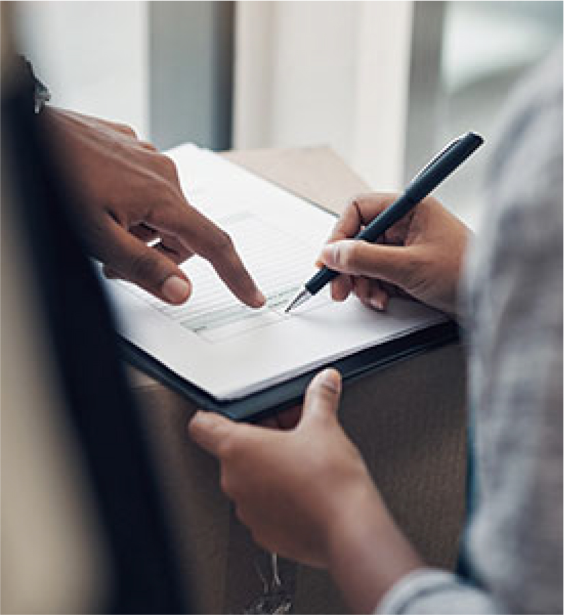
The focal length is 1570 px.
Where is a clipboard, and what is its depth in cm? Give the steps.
Location: (293, 383)
Edge pixels: (132, 364), (457, 332)
Size in the image = sqrt((457 - 132)**2 + (364 - 332)**2) = 327 px
Real size ~ 15.5 cm
Distance = focal length * real size / size in the image = 1570 * 15.5 / 327 = 74.4 cm
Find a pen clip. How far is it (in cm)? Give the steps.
Location: (438, 156)
Edge pixels: (410, 182), (468, 133)
Size in the image = sqrt((468 - 410)**2 + (182 - 133)**2) = 76 px
Real size ~ 4.0 cm
Distance = focal length * real size / size in the image = 1570 * 4.0 / 76 = 82.6 cm
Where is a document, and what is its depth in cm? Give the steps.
Location: (279, 273)
Edge pixels: (104, 281), (438, 322)
Size in the image = sqrt((438 - 104)**2 + (322 - 281)**2) = 337 px
Real size ~ 17.2 cm
Distance = focal length * real size / size in the image = 1570 * 17.2 / 337 = 80.1 cm
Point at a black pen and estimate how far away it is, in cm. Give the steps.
Location: (401, 205)
Edge pixels: (285, 311), (478, 135)
Size in the image = sqrt((478 - 285)**2 + (311 - 135)**2) = 261 px
Real size ~ 13.7 cm
Distance = focal length * real size / size in the image = 1570 * 13.7 / 261 = 82.4 cm
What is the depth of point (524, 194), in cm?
56.2
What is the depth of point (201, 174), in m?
0.97
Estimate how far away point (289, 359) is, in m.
0.75
